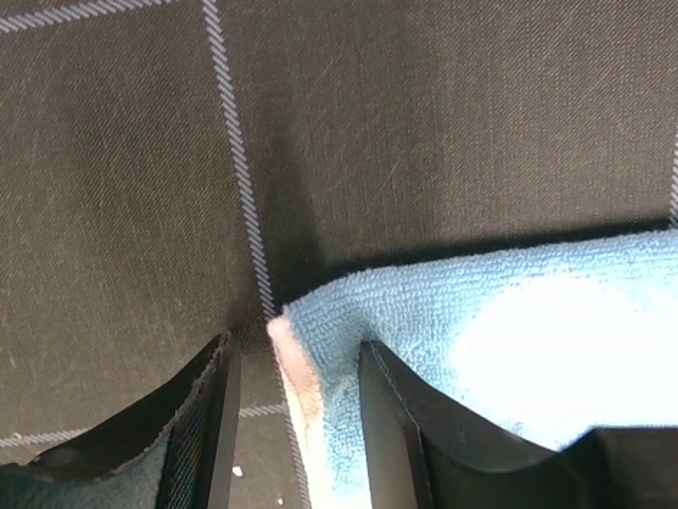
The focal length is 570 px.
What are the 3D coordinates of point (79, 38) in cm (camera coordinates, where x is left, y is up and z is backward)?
(5.8, 4.8, -12.4)

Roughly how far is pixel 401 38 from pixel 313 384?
0.09 m

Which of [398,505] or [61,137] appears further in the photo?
[61,137]

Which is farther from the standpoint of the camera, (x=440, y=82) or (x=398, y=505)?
(x=440, y=82)

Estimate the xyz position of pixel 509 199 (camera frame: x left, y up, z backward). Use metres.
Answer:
(-0.041, 0.013, -0.140)

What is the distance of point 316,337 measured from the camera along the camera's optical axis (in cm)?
14.5

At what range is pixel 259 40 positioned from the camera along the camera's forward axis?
0.13 metres

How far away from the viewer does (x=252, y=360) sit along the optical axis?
0.502ft

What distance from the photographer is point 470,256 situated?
0.474 ft

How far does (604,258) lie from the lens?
14.2 centimetres

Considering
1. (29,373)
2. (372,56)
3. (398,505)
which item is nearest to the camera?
(398,505)

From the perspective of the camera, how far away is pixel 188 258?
0.14 m

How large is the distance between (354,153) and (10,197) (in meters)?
0.09

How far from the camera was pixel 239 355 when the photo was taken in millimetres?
146

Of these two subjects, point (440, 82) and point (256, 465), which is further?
point (256, 465)

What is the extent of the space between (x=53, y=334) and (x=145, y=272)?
0.108 feet

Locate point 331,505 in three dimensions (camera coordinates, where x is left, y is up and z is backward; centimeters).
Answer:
(0.2, -7.4, -16.3)

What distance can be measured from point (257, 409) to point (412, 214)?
0.07 metres

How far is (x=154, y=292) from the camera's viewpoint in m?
0.14

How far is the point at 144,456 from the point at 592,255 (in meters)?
0.12

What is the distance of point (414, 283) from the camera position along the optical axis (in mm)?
143

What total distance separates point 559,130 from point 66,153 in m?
0.12

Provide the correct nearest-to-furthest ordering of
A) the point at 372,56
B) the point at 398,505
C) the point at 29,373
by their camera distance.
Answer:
the point at 398,505, the point at 372,56, the point at 29,373
